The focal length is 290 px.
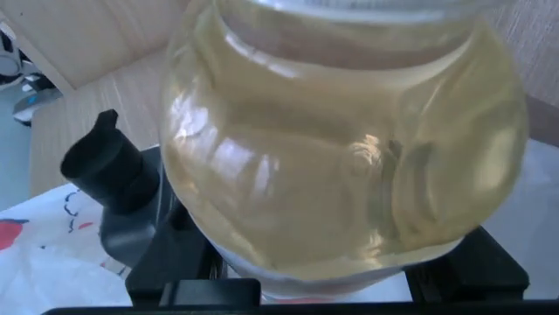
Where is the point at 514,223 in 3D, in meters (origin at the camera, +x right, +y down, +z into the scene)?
(0.116, 0.033, 0.140)

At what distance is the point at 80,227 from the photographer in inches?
7.92

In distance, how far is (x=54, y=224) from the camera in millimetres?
191

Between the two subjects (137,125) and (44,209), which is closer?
(44,209)

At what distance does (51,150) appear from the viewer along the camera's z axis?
0.365 meters

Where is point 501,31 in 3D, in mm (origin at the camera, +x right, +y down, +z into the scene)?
(201, -113, 258)

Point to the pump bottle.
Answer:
(113, 171)

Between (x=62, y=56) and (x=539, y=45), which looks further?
(x=62, y=56)

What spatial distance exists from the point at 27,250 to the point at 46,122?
0.312 metres

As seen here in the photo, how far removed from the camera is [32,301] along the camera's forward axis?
16.4 centimetres

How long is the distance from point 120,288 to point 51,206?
0.072 m

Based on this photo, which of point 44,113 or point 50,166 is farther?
point 44,113

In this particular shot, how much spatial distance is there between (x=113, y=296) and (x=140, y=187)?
10.4 centimetres

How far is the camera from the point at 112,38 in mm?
466

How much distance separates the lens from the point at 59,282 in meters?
0.182

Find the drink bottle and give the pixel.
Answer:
(350, 166)

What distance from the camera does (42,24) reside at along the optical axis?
0.418 metres

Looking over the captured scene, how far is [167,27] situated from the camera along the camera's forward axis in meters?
0.489

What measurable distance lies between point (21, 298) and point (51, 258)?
31 millimetres
